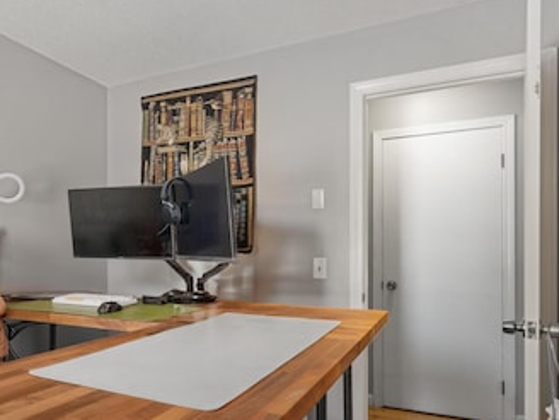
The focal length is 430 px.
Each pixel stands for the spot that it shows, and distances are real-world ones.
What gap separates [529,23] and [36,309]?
1.99 m

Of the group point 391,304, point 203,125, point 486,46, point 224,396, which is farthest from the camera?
point 391,304

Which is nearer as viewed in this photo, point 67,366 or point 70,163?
point 67,366

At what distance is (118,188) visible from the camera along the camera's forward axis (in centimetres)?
201

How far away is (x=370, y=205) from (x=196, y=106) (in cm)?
141

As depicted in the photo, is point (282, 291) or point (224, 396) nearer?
point (224, 396)

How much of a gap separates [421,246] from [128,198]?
6.62 ft

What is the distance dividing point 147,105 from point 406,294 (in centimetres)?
218

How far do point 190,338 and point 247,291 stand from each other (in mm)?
1470

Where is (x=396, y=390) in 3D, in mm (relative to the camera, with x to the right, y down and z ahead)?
(783, 1270, 3056)

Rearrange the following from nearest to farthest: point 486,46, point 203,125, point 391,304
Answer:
point 486,46 < point 203,125 < point 391,304

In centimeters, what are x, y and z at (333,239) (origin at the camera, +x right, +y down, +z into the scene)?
(26, 17, 238)

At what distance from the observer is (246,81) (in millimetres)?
2620

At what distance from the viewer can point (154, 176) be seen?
2.78 m

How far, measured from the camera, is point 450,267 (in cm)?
304

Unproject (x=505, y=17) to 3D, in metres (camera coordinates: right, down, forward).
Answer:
(0.97, -0.83, 2.25)

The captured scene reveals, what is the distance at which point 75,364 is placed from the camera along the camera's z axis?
29.8 inches

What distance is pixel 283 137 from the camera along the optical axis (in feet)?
8.31

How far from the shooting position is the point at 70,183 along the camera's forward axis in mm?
2547

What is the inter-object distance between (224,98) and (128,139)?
0.75 metres

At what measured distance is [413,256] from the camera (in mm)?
3119

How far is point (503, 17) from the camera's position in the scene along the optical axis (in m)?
2.25

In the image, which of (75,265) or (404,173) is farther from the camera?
(404,173)
